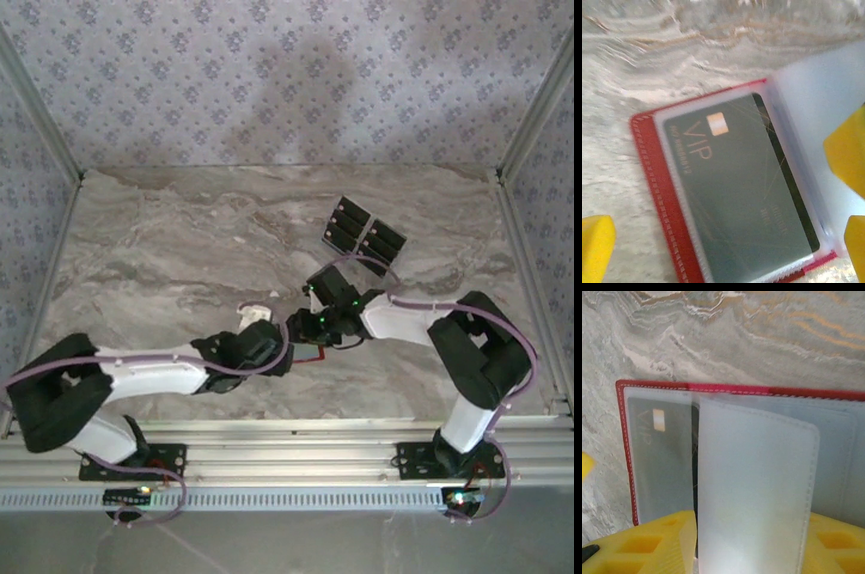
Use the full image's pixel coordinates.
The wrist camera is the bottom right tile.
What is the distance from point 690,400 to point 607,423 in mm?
95

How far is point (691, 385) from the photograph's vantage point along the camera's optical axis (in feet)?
0.377

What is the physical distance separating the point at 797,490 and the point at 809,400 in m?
0.031

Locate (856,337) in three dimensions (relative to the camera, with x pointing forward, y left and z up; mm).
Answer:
(70, -42, 30)

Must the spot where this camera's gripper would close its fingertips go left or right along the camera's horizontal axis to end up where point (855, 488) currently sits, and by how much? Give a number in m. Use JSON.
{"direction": "right", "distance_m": 0.038}

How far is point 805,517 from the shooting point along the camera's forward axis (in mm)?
78

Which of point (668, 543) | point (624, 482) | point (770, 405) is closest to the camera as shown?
point (668, 543)

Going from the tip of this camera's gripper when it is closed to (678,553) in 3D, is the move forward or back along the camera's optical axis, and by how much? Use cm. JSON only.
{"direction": "back", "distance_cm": 2.1}

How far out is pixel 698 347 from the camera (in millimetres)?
109

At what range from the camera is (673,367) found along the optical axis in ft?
0.398

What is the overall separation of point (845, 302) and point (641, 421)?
0.117 m

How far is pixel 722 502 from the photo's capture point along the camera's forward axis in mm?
94

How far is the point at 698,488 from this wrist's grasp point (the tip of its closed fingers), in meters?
0.025

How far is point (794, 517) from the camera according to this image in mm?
78

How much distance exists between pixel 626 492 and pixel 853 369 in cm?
17.3

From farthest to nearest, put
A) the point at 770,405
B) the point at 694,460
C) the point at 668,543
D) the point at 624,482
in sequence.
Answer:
1. the point at 624,482
2. the point at 694,460
3. the point at 770,405
4. the point at 668,543

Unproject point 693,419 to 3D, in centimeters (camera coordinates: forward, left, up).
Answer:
(11.0, 1.4, 0.6)

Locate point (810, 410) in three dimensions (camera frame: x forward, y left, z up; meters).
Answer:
(0.079, -0.030, 0.008)

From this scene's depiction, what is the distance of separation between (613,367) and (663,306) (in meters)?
0.060

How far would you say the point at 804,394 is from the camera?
83 mm

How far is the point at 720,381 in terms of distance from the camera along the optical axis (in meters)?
0.105

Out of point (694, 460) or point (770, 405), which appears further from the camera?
point (694, 460)

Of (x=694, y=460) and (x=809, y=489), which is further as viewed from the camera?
(x=694, y=460)

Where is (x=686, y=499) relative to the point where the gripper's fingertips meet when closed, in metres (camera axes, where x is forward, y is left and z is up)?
(0.033, 0.026, -0.001)

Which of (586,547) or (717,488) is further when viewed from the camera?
(717,488)

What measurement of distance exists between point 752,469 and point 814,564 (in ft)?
0.115

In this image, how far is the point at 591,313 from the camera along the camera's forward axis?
15.8 centimetres
